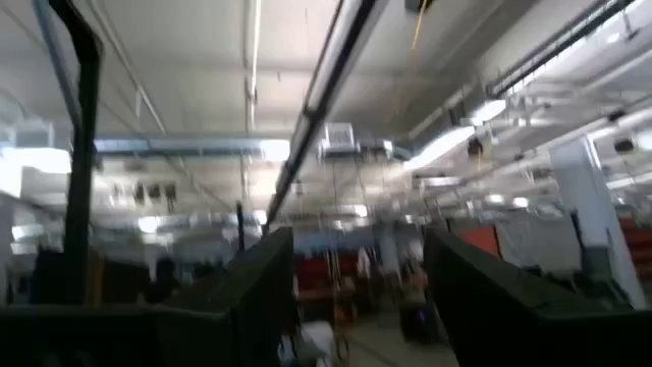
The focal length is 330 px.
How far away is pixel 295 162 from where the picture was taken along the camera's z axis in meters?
3.74

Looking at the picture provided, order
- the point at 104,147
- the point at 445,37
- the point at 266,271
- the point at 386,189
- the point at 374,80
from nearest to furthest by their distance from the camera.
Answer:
the point at 266,271 < the point at 445,37 < the point at 374,80 < the point at 104,147 < the point at 386,189

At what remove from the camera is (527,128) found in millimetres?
3685

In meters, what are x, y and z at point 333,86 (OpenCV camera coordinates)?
(0.022, -0.739, 2.460)

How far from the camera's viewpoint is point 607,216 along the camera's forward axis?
11.893ft

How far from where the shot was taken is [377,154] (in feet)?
13.73

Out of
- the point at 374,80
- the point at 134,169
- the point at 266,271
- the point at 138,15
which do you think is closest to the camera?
the point at 266,271

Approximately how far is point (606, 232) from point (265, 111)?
13.015 feet

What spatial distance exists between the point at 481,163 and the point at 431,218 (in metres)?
1.23

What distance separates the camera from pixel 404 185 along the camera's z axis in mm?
5239

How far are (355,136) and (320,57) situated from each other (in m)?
1.57

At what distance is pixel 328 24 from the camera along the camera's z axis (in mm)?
2454

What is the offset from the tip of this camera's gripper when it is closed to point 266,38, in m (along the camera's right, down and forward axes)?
(-0.508, -1.153, 2.423)

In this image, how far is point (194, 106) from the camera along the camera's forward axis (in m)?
3.25

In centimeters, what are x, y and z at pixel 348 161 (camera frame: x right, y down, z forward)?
(25.9, -33.2, 467.8)

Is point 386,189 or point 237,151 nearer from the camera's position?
point 237,151

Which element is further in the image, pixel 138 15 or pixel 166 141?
pixel 166 141

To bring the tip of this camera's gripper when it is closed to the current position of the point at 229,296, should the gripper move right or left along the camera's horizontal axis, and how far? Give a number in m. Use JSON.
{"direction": "left", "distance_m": 0.030}

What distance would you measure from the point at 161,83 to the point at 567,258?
4.74 meters

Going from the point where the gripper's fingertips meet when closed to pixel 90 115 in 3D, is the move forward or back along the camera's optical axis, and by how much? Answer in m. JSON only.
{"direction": "forward", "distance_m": 0.691}

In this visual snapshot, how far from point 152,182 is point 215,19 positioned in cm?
318.5

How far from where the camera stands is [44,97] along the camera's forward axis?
9.213ft

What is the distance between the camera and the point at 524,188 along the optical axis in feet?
15.43

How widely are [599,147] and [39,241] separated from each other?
6.94m

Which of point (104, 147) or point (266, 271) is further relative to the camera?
point (104, 147)

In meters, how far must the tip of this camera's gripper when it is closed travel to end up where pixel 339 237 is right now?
4.92

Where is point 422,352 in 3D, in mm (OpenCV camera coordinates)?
(1011, 1845, 3606)
